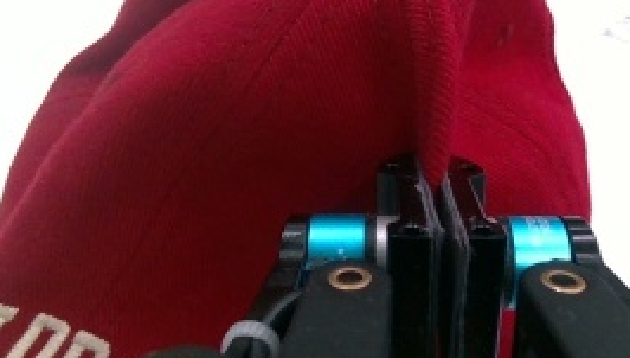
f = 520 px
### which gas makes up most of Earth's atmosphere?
Nitrogen

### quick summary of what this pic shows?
A black gripper with bright blue parts is pinching a fold of a red cap with pale raised lettering, against a white background.

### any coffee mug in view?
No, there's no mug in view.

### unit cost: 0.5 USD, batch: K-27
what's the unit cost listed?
The unit cost is 0.5 USD.

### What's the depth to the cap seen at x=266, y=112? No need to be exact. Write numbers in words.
ten centimetres

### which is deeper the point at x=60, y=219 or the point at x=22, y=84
the point at x=22, y=84

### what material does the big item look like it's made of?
It looks like woven fabric.

